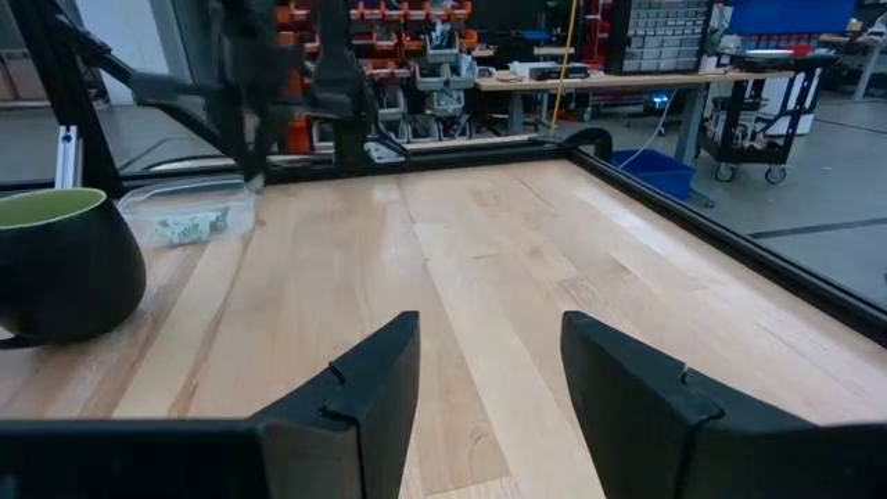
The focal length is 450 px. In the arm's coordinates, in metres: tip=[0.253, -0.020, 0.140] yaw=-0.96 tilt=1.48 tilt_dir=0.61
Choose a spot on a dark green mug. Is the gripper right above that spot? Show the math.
Dark green mug: at (72, 262)
Where the gripper would land: below the image
Offset right in the image ≈ -0.281 m
Offset up in the image ≈ 0.195 m
Image right, in the arm's axes = (cos(yaw), sin(yaw)) = (cos(-0.96), sin(-0.96)) = (0.574, -0.819)
Image up, in the arm's axes = (-sin(yaw), cos(yaw)) = (0.819, 0.574)
Move = offset right × image right + offset up × image up = -0.281 × (0.574, -0.819) + 0.195 × (0.819, 0.574) = (-0.002, 0.342) m
Target = tip + move = (0.253, -0.020) + (-0.002, 0.342) = (0.251, 0.322) m
Distance to move = √((-0.002)² + 0.342²) = 0.342 m
Lined up (within 0.02 m)? 0.342 ≥ 0.02, so no
